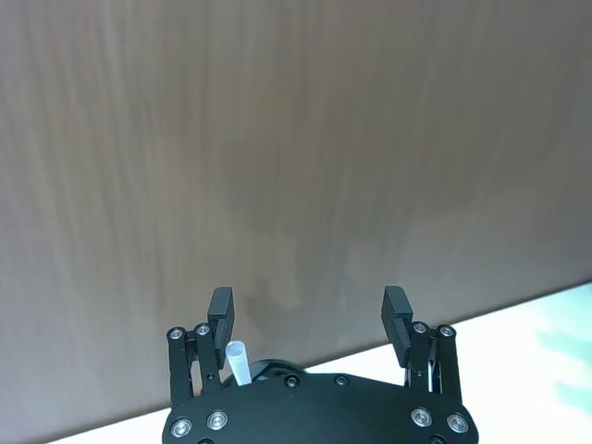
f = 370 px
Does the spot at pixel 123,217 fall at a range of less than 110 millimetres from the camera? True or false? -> False.
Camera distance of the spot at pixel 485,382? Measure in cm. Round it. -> 41 centimetres.
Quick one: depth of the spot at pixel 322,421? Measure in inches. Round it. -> 5 inches.
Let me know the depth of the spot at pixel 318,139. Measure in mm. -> 257 millimetres.
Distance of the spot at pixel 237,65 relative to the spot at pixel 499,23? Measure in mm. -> 192 millimetres.
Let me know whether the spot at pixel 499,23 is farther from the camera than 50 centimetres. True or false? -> False.
